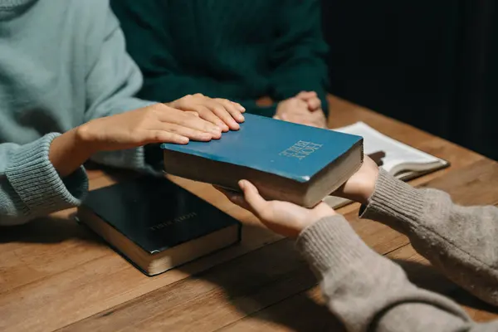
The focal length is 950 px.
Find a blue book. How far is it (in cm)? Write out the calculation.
Location: (270, 158)
Endpoints: (164, 157), (362, 160)
Size in the image = sqrt((362 - 164)^2 + (160 - 157)^2) = 198 px
True size ≈ 22.8 cm
Depth = focal length * true size / size in the image = 950 * 22.8 / 198 = 109.4 cm
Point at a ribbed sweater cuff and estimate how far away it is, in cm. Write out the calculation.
Location: (43, 179)
Endpoints: (12, 154), (75, 205)
Size in the image = sqrt((75 - 12)^2 + (205 - 154)^2) = 81 px
True size ≈ 10.4 cm
Depth = focal length * true size / size in the image = 950 * 10.4 / 81 = 122.0 cm
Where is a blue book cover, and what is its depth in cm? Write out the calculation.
Location: (274, 147)
Endpoints: (161, 145), (360, 140)
Size in the image = sqrt((360 - 161)^2 + (145 - 140)^2) = 199 px
True size ≈ 23.1 cm
Depth = focal length * true size / size in the image = 950 * 23.1 / 199 = 110.3 cm
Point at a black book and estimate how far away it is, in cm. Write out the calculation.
Location: (158, 222)
Endpoints: (78, 209), (239, 239)
Size in the image = sqrt((239 - 78)^2 + (239 - 209)^2) = 164 px
True size ≈ 21.0 cm
Depth = focal length * true size / size in the image = 950 * 21.0 / 164 = 121.6 cm
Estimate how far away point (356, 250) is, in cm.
103.7
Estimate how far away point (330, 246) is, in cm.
104.2
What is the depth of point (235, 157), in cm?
108.2
